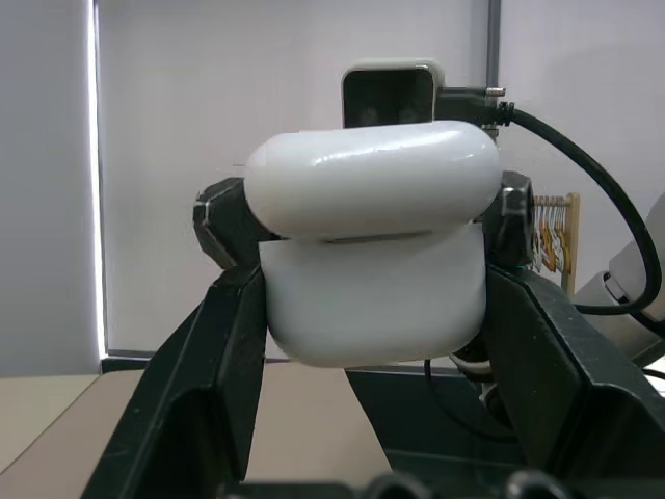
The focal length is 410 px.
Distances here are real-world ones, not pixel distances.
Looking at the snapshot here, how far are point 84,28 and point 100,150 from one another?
0.313 metres

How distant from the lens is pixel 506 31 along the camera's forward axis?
3.058 feet

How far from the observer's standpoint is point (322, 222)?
0.078 metres

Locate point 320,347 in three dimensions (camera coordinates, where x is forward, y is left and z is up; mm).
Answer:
(89, 3, -21)

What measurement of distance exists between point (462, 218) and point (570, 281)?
846 mm

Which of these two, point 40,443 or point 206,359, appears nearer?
point 206,359

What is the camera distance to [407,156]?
0.241ft

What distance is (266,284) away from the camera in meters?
0.091

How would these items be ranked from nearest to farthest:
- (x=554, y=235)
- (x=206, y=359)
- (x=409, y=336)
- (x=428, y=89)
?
(x=206, y=359), (x=409, y=336), (x=428, y=89), (x=554, y=235)

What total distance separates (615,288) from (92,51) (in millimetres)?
1272

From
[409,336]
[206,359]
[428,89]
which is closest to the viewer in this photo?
[206,359]

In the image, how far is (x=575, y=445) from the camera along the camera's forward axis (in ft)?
0.206

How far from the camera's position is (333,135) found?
7.9 cm

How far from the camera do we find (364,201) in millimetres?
74

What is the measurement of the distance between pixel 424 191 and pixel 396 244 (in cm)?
1.6

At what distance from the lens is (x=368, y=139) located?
76mm

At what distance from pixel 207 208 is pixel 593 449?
0.088 meters

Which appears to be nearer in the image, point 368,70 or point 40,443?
point 368,70

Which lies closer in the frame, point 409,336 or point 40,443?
point 409,336

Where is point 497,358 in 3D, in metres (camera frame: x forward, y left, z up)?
(0.086, -0.035, -0.023)

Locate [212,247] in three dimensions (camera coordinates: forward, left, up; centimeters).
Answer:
(9.8, 2.9, 0.1)

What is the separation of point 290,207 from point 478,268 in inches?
1.67

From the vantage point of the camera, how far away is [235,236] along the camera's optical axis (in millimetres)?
100
